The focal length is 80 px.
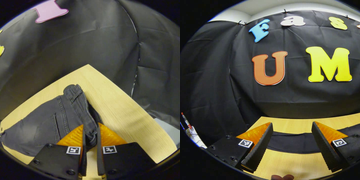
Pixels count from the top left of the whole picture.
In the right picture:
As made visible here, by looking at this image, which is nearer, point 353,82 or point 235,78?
point 353,82

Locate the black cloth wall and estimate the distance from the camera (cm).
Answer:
(308,94), 53.1 cm

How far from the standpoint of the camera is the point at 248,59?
2.482 ft

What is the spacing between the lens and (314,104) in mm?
525

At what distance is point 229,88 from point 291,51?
0.725 meters

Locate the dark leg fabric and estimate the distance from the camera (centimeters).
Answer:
[296, 142], 32.2 centimeters

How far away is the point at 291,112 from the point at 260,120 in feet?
0.920

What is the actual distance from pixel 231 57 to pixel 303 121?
40.37 inches

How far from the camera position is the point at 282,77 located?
0.600 meters

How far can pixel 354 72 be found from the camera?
1.100 ft

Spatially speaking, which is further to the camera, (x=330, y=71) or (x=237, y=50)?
(x=237, y=50)

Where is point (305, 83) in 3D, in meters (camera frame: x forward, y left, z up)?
(0.525, -0.248, 0.057)

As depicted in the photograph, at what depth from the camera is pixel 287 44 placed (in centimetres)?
56.3

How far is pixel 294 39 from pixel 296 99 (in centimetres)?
57.4

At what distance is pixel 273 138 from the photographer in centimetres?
40.6

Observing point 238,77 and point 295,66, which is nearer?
point 295,66

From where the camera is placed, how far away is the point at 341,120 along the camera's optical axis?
1.255 feet

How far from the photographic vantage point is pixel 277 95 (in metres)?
0.636

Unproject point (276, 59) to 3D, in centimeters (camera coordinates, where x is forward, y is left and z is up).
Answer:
(60.6, -3.6, 28.2)
